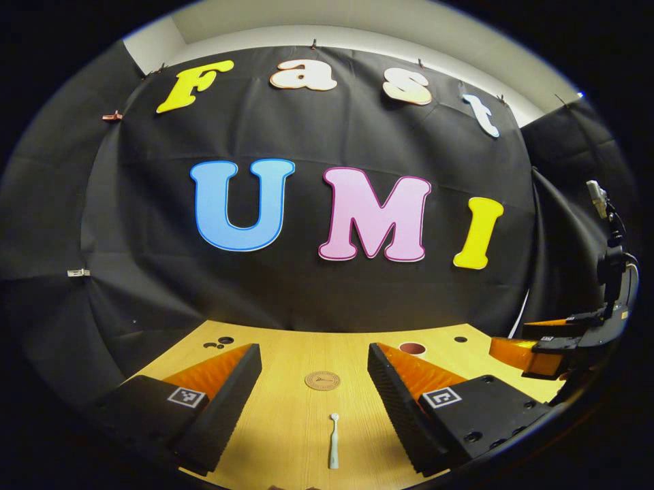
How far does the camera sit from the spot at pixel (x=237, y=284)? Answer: Roughly 65.9 centimeters
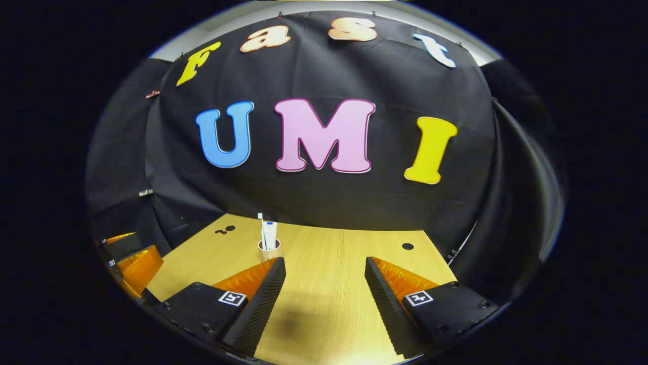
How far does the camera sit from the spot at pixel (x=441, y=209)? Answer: Roughly 62.0 centimeters
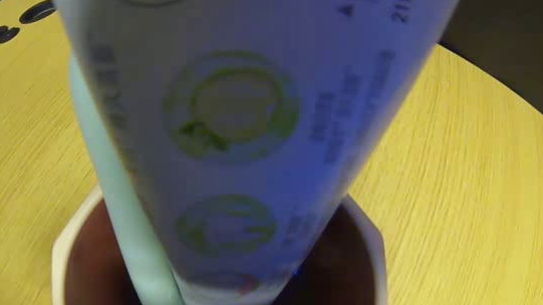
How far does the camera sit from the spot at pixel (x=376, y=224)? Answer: Roughly 19.2 centimeters
